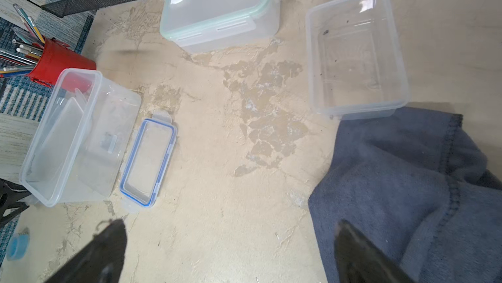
Input: Measure the gap from the fingertips to the cloth located at (x=413, y=188).
Output: approx. 0.155 metres
